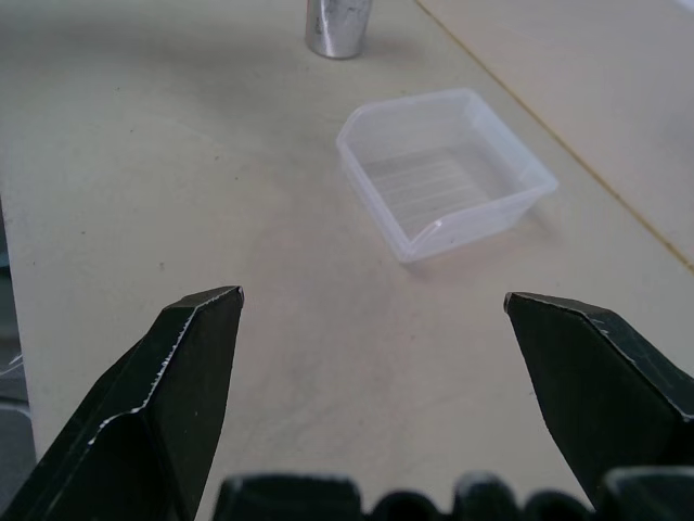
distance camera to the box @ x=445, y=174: 31 centimetres.
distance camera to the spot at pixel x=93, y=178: 26 centimetres.
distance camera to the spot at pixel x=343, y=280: 25 centimetres.
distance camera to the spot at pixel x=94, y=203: 25 centimetres.
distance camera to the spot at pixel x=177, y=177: 27 centimetres.
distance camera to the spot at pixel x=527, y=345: 9 centimetres.
